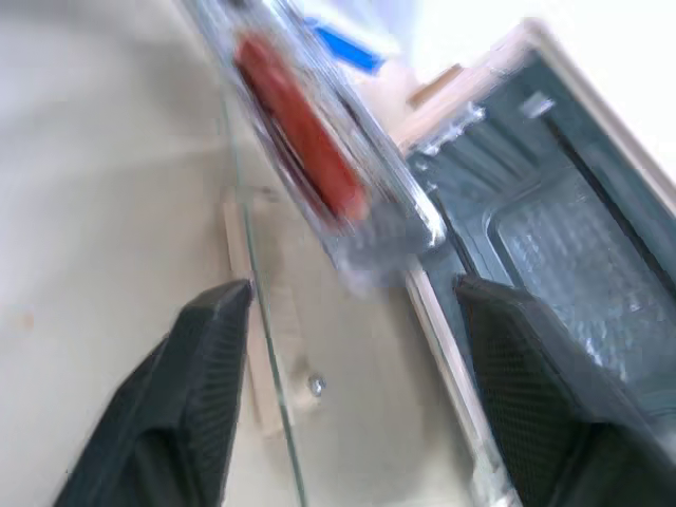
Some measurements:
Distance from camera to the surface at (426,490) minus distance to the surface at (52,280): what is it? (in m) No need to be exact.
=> It's 0.09 metres farther away.
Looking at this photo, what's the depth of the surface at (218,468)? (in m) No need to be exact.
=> The camera is 0.07 metres from the surface at (218,468).
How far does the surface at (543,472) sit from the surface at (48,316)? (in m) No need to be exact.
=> ~0.18 metres
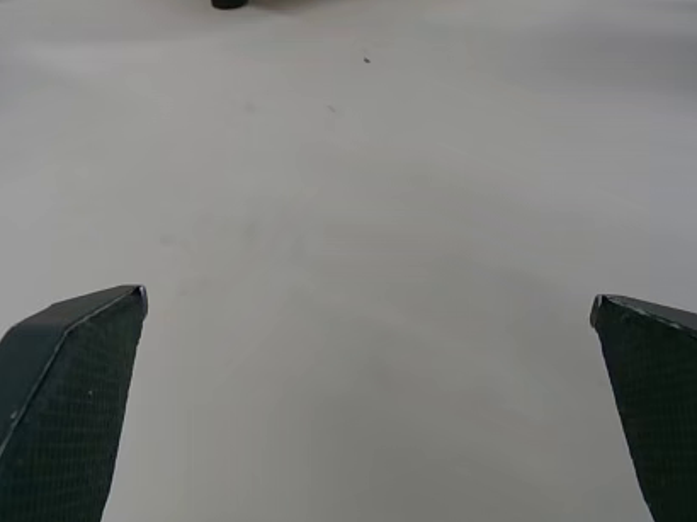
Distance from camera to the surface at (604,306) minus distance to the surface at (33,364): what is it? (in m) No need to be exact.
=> It's 0.03 metres farther away.
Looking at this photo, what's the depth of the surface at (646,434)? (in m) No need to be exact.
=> The camera is 0.09 metres from the surface at (646,434).
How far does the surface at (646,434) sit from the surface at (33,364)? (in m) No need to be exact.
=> ~0.07 metres
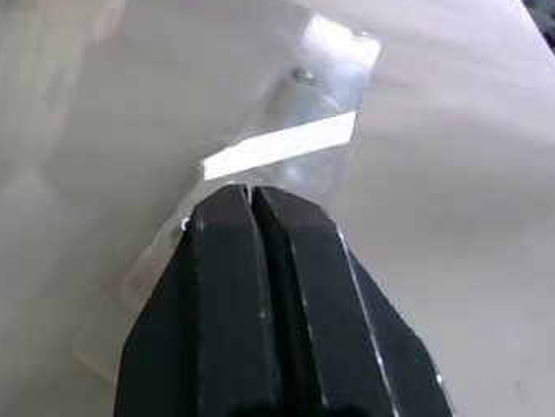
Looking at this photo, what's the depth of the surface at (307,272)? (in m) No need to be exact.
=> The camera is 0.07 metres from the surface at (307,272).
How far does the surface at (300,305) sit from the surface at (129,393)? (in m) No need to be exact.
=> ~0.02 metres
